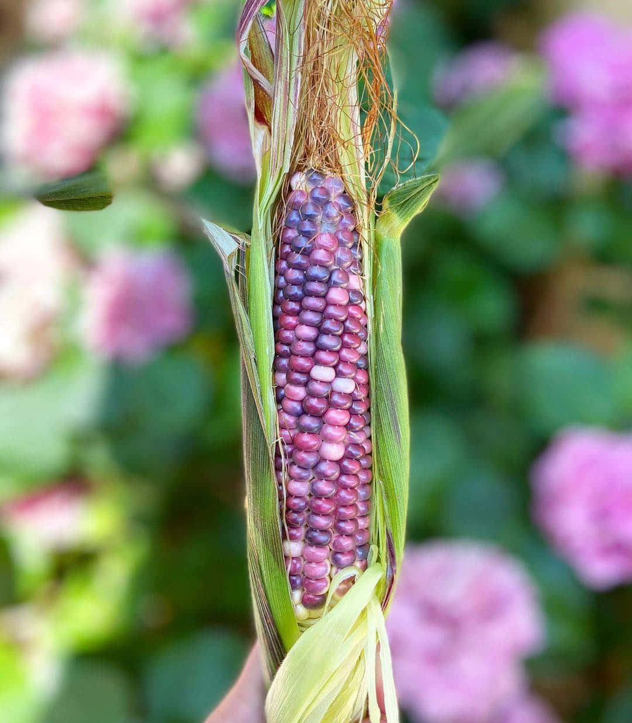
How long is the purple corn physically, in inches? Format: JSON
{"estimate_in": 5.9}

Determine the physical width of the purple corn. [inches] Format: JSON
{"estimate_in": 1.2}

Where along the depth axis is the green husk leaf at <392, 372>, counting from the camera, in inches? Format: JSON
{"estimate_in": 14.0}

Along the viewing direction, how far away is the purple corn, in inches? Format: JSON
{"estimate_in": 13.8}

